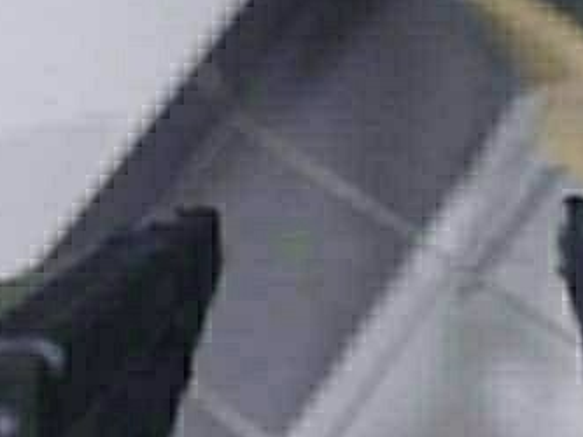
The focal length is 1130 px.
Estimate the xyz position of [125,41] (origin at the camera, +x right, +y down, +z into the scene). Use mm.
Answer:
(-144, -156, 1007)

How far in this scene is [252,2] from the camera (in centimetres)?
118.4

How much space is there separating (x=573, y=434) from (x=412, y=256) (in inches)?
9.74

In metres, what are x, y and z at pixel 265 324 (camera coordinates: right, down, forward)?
(-0.027, 0.111, 1.214)

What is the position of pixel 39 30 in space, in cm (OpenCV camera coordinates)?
(-19.2, -14.5, 89.3)

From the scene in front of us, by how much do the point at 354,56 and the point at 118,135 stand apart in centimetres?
31.2

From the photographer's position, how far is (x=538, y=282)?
1.168 meters

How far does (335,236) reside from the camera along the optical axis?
1.224 m

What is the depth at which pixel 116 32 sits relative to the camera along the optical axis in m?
0.987

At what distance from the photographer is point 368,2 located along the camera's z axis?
4.224ft

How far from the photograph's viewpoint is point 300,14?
1.293 meters

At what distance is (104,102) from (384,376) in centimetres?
40.0

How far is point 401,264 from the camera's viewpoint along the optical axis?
3.939ft

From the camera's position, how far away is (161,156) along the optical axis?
1.217 m

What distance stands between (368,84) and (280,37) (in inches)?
4.55

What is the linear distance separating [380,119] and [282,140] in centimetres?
11.1

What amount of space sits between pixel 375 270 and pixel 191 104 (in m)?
0.260

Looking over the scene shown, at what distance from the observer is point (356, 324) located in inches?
47.02
